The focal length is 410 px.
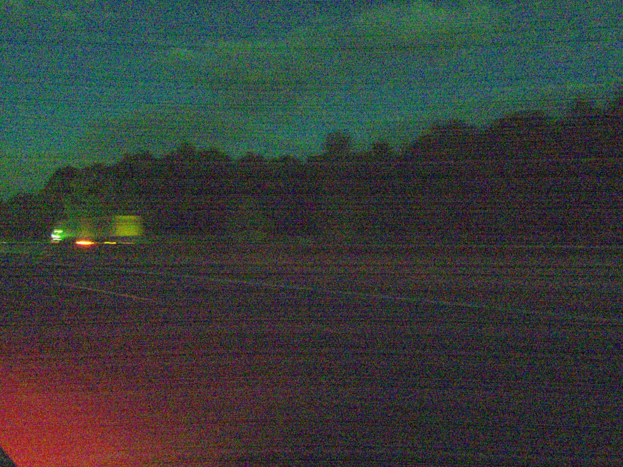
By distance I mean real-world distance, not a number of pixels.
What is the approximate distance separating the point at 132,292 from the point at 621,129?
51.2 m

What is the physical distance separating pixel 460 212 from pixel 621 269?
169 feet

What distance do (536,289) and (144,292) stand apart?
9.62m

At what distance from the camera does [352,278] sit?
38.6ft

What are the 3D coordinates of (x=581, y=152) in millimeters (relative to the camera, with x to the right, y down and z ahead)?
(35254, -10225, 54099)

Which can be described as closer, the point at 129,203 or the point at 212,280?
the point at 212,280

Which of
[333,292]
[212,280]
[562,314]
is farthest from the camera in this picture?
[212,280]

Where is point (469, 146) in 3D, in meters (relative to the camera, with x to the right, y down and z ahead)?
(22.15, -11.89, 57.81)

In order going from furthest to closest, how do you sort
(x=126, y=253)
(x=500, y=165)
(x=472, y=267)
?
(x=500, y=165) > (x=126, y=253) > (x=472, y=267)

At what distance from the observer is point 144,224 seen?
45.4m

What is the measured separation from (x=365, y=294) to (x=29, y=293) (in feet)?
29.9

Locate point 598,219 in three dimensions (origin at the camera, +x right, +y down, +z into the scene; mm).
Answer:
(33447, -1635, 48347)

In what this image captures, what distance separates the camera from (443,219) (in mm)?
55290

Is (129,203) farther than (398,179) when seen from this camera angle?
Yes

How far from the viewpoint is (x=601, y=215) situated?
156ft

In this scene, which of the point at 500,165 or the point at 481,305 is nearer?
the point at 481,305

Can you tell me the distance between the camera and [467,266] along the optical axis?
9.77m

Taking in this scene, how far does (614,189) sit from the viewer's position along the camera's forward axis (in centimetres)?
4388

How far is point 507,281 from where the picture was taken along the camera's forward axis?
30.1 ft

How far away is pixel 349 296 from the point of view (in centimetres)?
990

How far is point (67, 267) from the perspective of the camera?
2179 centimetres

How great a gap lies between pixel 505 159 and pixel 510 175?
4.04 meters

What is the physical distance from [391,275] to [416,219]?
160 ft
